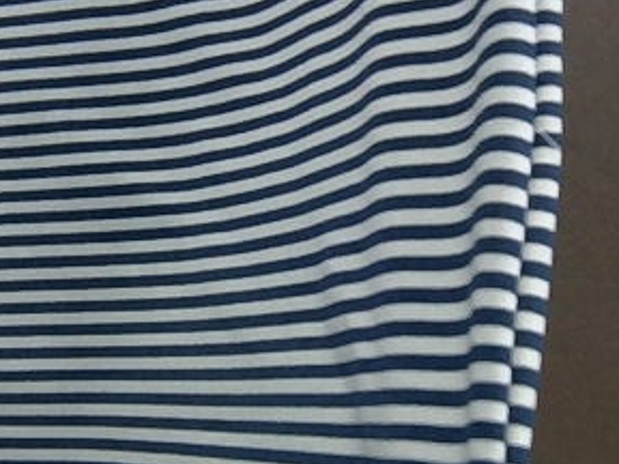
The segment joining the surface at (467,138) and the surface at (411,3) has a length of four centimetres.
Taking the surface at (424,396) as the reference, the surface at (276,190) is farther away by four centimetres.
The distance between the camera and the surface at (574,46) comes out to twenty-five centimetres.
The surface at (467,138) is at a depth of twenty centimetres.
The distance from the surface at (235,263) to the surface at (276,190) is two centimetres.
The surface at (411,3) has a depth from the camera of twenty-two centimetres.
